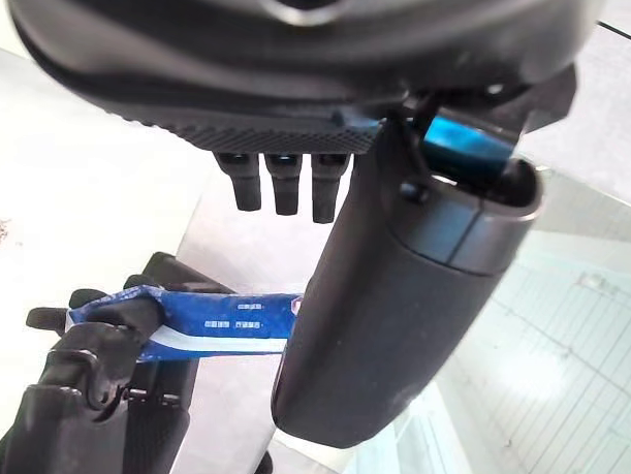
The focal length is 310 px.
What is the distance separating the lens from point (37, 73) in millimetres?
271

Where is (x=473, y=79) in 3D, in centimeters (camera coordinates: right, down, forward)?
(2.2, -2.2, 4.4)

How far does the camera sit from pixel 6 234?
37.0cm

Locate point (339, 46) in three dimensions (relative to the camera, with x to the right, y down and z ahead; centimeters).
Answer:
(0.3, -2.5, 4.1)

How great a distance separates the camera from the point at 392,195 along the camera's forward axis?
48 mm

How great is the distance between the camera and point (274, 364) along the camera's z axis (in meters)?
0.519

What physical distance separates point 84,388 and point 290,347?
0.070m

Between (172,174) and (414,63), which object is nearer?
(414,63)

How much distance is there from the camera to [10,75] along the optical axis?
0.864 ft

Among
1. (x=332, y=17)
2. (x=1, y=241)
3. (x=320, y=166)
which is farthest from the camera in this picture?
(x=1, y=241)

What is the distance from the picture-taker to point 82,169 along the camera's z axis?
39.2 centimetres

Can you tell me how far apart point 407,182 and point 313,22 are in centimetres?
2.4

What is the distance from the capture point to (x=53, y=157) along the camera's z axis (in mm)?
372

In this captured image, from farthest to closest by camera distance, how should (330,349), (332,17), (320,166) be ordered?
(320,166) → (330,349) → (332,17)

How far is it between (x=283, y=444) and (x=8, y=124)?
0.582 m

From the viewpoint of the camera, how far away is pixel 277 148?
0.253 ft

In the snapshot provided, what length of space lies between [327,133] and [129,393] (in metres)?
0.186

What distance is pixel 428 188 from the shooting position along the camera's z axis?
0.045 meters

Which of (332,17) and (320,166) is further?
(320,166)

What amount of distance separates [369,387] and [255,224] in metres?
0.467

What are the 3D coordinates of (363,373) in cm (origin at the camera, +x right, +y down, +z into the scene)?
(1.0, 2.9, 6.4)

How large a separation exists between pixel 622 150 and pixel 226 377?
2.293 feet

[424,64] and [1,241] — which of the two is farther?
[1,241]
